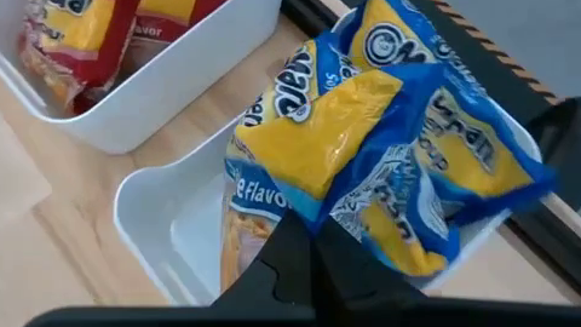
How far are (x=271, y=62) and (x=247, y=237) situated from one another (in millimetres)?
222

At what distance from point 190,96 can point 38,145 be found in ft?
0.39

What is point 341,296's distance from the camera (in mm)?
65

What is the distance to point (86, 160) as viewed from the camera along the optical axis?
0.27 meters

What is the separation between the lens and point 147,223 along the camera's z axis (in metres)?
0.24

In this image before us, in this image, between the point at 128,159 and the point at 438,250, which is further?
the point at 128,159

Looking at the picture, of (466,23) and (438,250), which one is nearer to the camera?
(438,250)

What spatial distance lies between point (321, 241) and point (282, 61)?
9.67 inches

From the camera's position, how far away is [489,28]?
1318 mm

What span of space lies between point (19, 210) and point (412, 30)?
271mm

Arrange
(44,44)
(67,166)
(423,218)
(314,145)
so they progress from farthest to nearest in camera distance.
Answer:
1. (67,166)
2. (44,44)
3. (423,218)
4. (314,145)

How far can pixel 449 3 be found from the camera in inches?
52.54

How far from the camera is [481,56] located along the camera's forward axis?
4.025ft

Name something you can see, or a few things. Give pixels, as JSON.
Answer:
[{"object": "blue packet", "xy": [401, 171]}]

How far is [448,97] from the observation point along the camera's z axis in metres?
0.19

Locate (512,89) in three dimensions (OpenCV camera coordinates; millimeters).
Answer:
(655, -221, 1210)

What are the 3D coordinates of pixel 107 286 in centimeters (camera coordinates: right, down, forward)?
(-11.7, 7.8, 24.1)

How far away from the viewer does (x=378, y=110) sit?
3.90 inches
